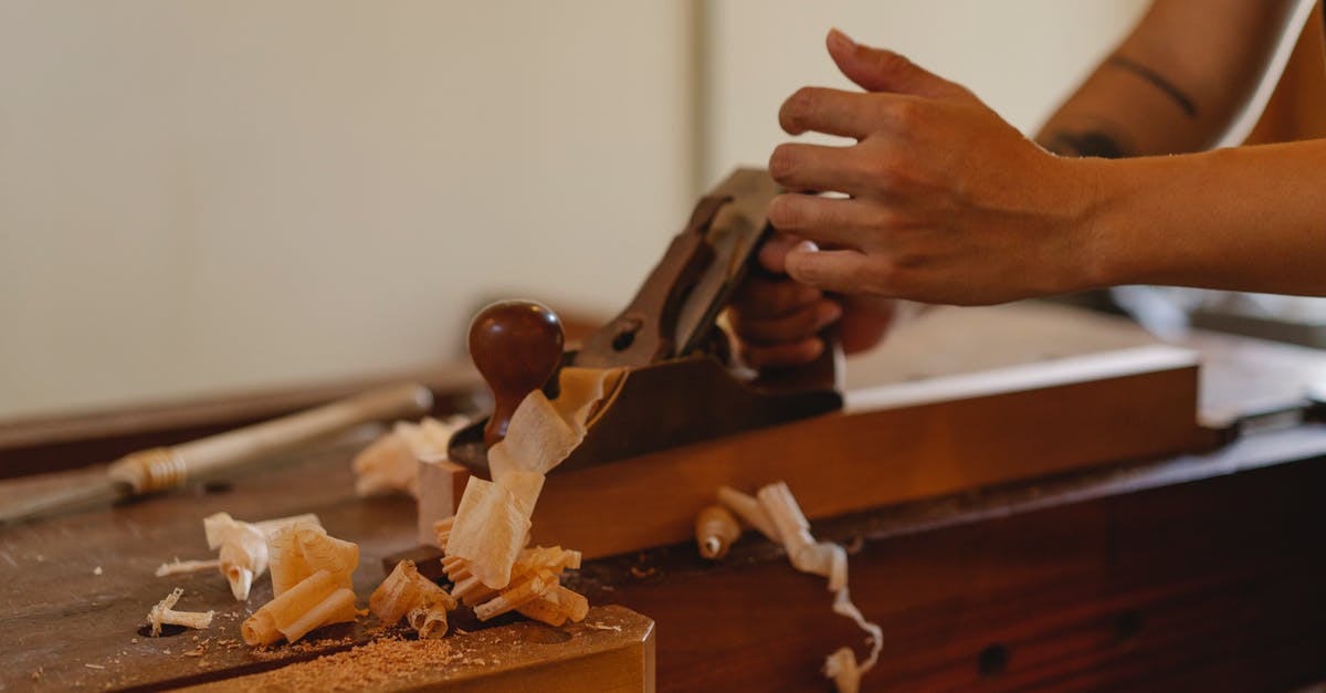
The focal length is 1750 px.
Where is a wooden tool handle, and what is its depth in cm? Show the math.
Position in the image: (263, 440)
Edge pixels: (114, 480), (430, 391)
Span in the image = √((430 - 114)² + (480 - 391)²) = 328 px
Physical span ≈ 17.1 cm
Depth = focal length × physical span / span in the image = 1750 × 17.1 / 328 = 91.2 cm
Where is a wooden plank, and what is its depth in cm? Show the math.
Position in the image: (883, 451)
Edge pixels: (533, 515), (1196, 398)
Span in the image = √((1196 - 533)² + (515 - 398)²) = 673 px
Physical span ≈ 32.1 cm
Depth = focal length × physical span / span in the image = 1750 × 32.1 / 673 = 83.5 cm
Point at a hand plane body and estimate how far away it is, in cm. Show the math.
Position in the image: (685, 347)
Edge pixels: (575, 469), (776, 185)
Span in the image = √((776 - 575)² + (469 - 185)²) = 348 px
Physical span ≈ 15.7 cm
Depth = focal length × physical span / span in the image = 1750 × 15.7 / 348 = 79.0 cm
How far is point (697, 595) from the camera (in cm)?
73.3
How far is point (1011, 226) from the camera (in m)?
0.703
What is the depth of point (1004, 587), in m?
0.818
